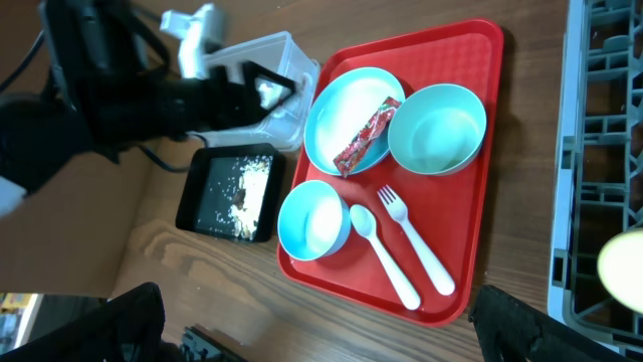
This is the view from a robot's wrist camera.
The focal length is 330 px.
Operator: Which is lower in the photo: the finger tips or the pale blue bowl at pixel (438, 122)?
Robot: the finger tips
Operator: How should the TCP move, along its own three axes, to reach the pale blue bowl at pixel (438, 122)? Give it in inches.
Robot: 6.4 right, 1.6 down and 14.5 forward
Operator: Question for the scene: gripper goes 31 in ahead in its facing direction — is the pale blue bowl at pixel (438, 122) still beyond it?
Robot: no
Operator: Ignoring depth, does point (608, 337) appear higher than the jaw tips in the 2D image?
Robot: no
